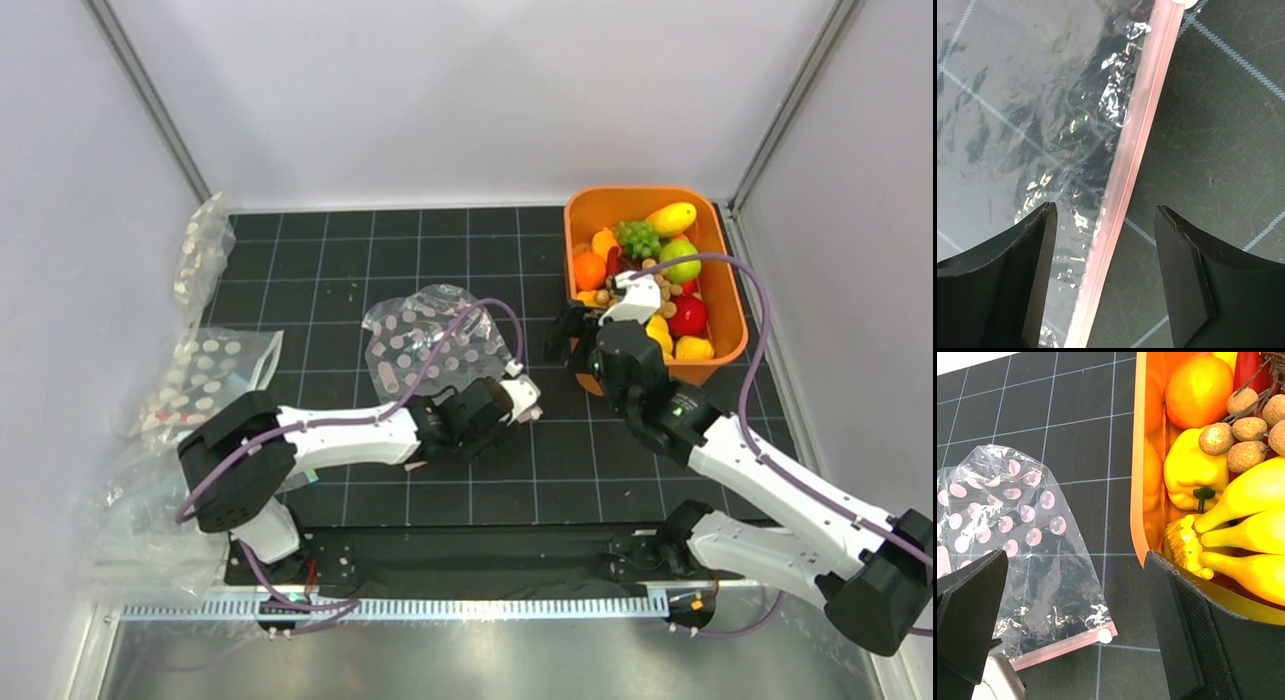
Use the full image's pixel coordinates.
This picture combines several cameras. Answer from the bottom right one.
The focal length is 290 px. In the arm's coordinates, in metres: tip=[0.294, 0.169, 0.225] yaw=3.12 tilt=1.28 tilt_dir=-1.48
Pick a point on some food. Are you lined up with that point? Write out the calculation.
Food: pixel (1195, 461)
Where the gripper would land, going straight down: (1141, 604)
Error right in the image ≈ 0.075 m
Error up in the image ≈ 0.118 m
Image right, in the arm's axes = (cos(yaw), sin(yaw)) = (cos(3.12), sin(3.12)) = (-1.000, 0.022)
Image up, in the arm's axes = (-sin(yaw), cos(yaw)) = (-0.022, -1.000)
Move = error right * image right + error up * image up = 0.075 * (-1.000, 0.022) + 0.118 * (-0.022, -1.000) = (-0.078, -0.116) m
New position = tip + move = (0.294, 0.169) + (-0.078, -0.116) = (0.216, 0.053) m
Distance to move = sqrt((-0.078)^2 + (-0.116)^2) = 0.140 m
Lined up (within 0.02 m)? 0.140 >= 0.02, so no
